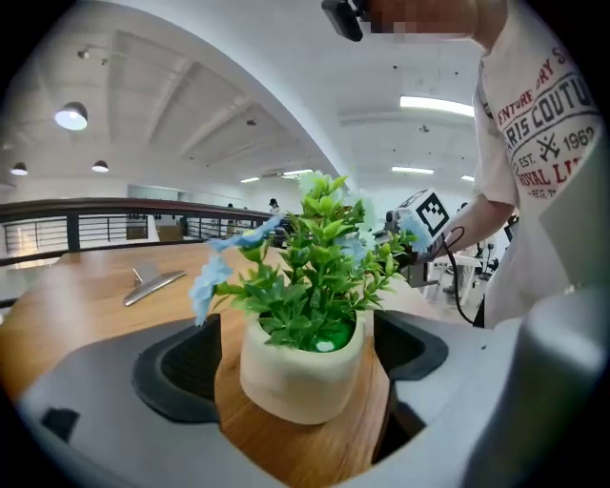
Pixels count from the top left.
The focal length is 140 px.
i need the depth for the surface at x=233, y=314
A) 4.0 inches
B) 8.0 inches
B
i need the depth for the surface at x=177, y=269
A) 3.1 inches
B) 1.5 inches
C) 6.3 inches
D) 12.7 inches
D
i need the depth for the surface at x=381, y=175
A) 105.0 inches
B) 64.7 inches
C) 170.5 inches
C
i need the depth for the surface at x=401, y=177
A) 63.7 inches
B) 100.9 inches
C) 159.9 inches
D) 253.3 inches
C
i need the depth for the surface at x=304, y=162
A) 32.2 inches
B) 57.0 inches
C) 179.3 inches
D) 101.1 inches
C
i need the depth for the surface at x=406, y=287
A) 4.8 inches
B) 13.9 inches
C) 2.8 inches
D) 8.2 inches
B
